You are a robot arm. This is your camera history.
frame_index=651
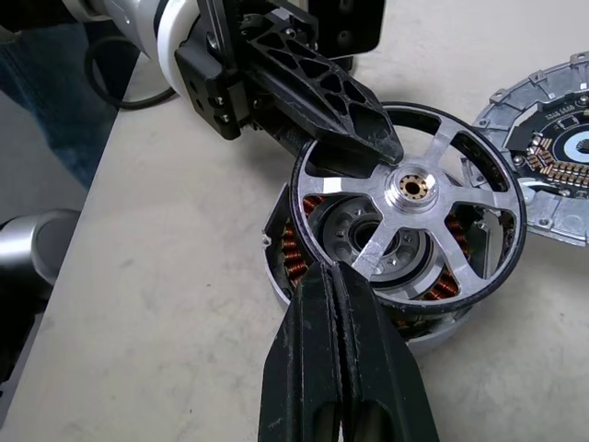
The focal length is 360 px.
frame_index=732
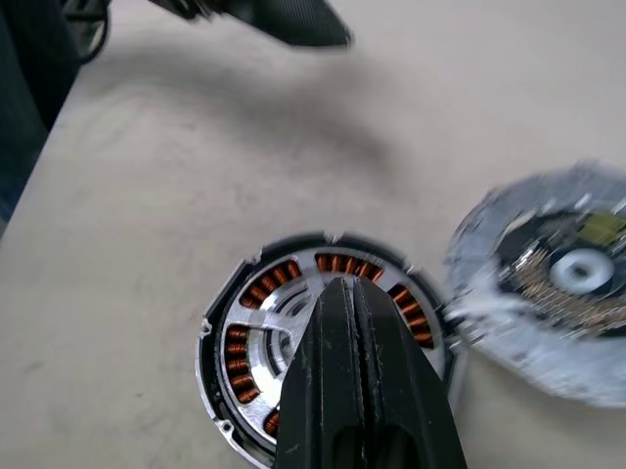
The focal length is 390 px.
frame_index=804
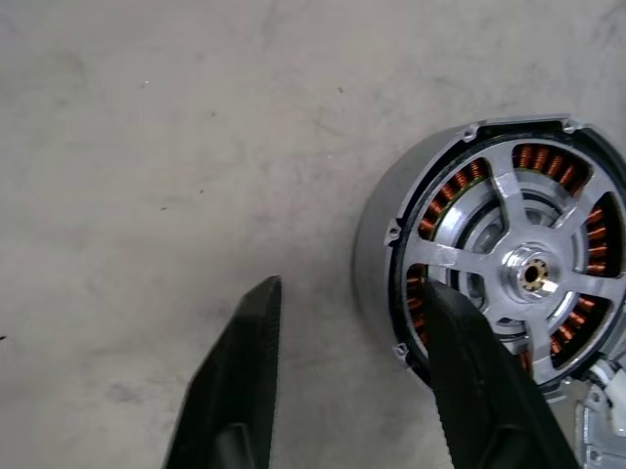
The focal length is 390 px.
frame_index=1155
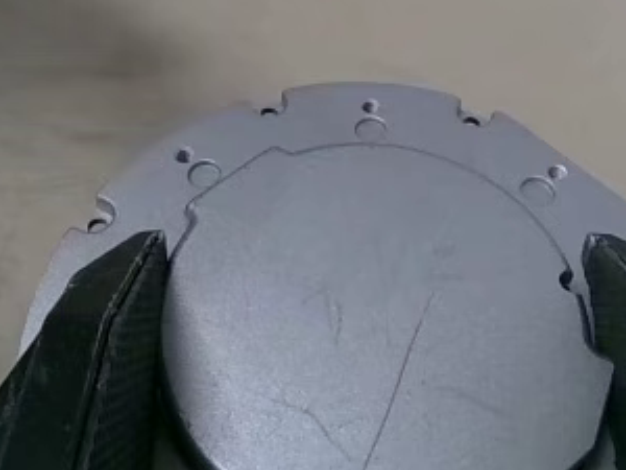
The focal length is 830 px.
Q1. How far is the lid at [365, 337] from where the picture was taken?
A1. 9.8 centimetres

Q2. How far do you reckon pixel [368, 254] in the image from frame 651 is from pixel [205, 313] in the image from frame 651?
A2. 8.1 centimetres

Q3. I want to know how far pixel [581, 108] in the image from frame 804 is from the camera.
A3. 12.8 centimetres

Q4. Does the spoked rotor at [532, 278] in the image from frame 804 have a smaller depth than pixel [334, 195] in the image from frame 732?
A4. Yes

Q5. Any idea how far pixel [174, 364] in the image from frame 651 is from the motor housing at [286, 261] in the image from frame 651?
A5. 6.4 centimetres

